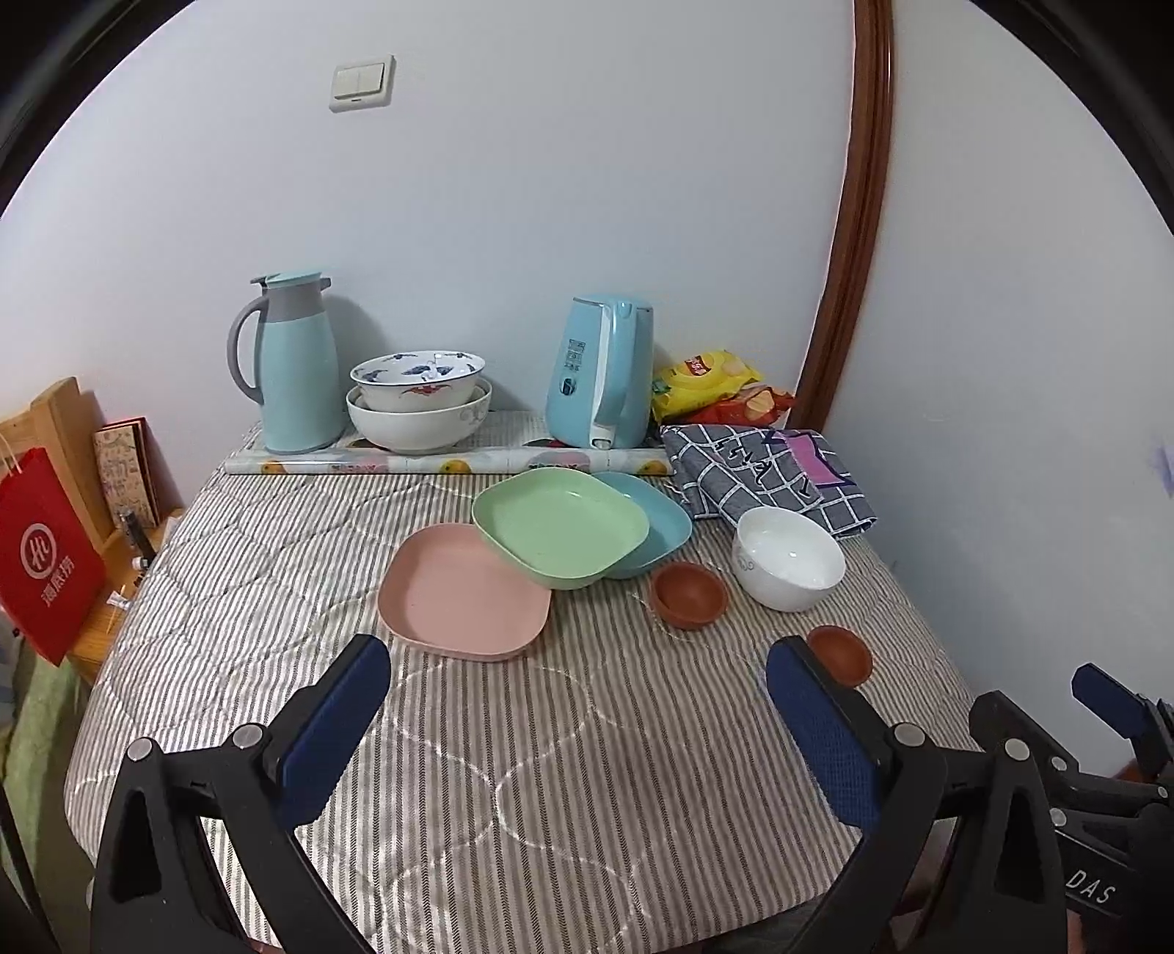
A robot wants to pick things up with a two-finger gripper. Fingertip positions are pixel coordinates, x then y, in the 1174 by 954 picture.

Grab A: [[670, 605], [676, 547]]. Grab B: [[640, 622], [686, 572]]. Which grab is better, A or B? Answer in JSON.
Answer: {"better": "B", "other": "slips"}

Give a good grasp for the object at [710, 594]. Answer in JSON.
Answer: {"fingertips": [[641, 589], [726, 621]]}

